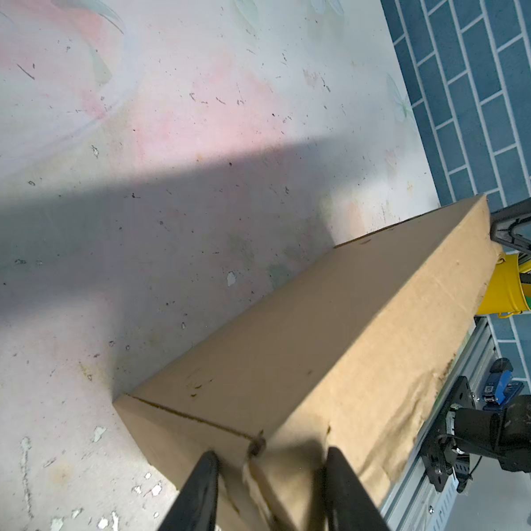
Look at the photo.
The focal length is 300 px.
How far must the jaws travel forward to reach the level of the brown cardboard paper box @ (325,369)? around 0.017 m
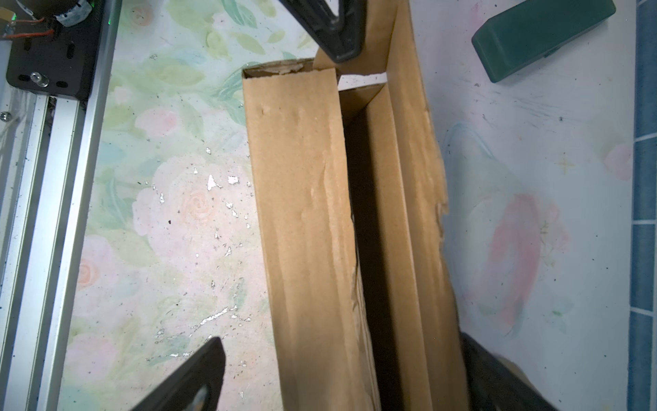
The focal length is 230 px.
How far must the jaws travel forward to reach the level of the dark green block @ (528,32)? around 0.302 m
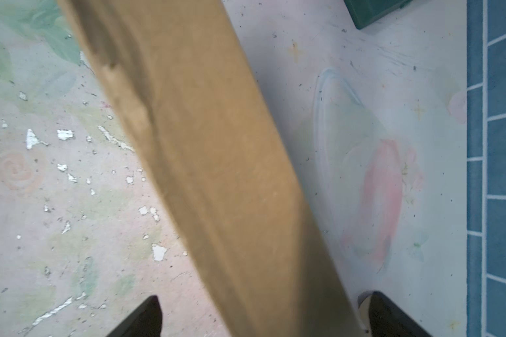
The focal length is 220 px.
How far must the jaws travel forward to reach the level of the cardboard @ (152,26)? around 0.022 m
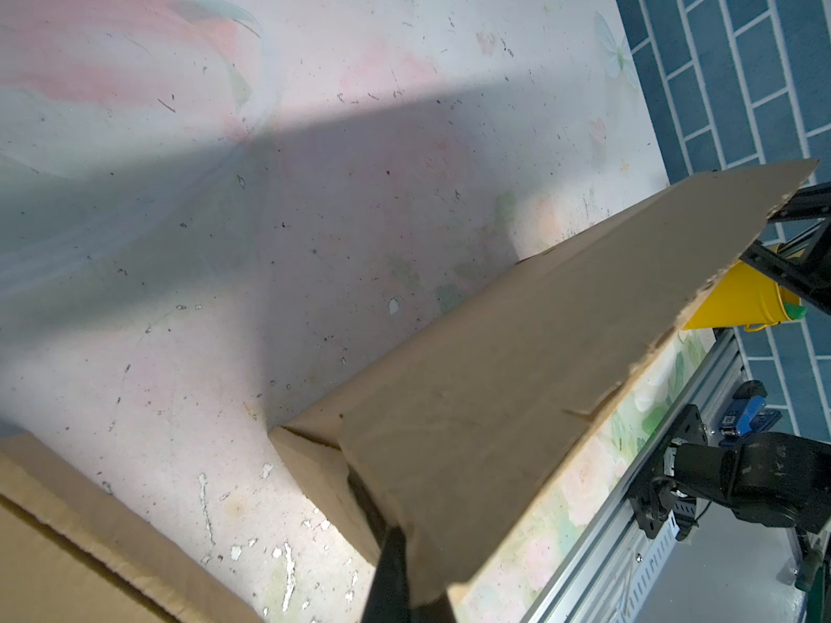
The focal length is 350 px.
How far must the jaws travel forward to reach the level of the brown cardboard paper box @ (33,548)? around 0.032 m
